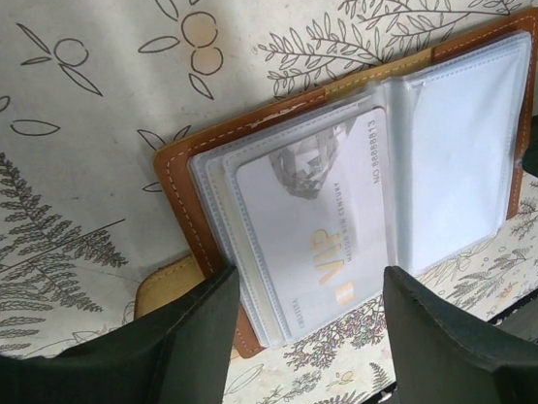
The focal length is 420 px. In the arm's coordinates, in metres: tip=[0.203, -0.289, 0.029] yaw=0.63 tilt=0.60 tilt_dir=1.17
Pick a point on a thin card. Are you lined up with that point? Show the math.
Thin card: pixel (309, 186)
Going straight down, the gripper lands at: (302, 257)
Error right in the picture ≈ 0.004 m
Error up in the picture ≈ 0.028 m
Picture right, in the arm's axes = (cos(yaw), sin(yaw)) = (cos(0.63), sin(0.63)) = (0.808, 0.589)
Picture up, in the arm's axes = (-sin(yaw), cos(yaw)) = (-0.589, 0.808)
Move = error right · picture right + error up · picture up = 0.004 · (0.808, 0.589) + 0.028 · (-0.589, 0.808) = (-0.013, 0.025) m
New position = tip + move = (0.203, -0.289) + (-0.013, 0.025) = (0.190, -0.264) m
Distance to move = √((-0.013)² + 0.025²) = 0.028 m
Lined up (within 0.02 m)? 0.028 ≥ 0.02, so no
